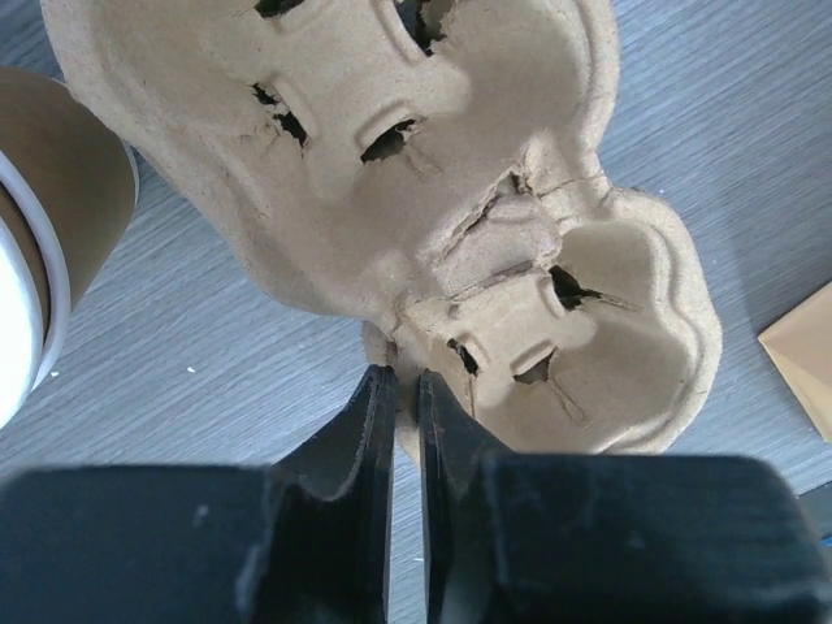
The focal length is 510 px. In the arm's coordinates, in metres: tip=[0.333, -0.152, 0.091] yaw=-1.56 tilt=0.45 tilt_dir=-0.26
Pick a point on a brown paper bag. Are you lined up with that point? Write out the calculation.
Brown paper bag: pixel (798, 341)
Where the gripper would land: (383, 279)
Gap right in the picture ~ 0.201 m
Gap up in the picture ~ -0.035 m
Picture right, in the arm's axes = (cos(yaw), sin(yaw)) = (cos(-1.56), sin(-1.56)) = (0.011, -1.000)
Picture up, in the arm's axes = (-sin(yaw), cos(yaw)) = (1.000, 0.011)
Move = gap right * picture right + gap up * picture up = 0.201 * (0.011, -1.000) + (-0.035) * (1.000, 0.011) = (-0.033, -0.201) m
Goal = tip + move = (0.333, -0.152) + (-0.033, -0.201) = (0.300, -0.353) m
Distance to move = sqrt((-0.033)**2 + (-0.201)**2) = 0.204 m
Lined up (within 0.02 m)? 0.204 >= 0.02, so no
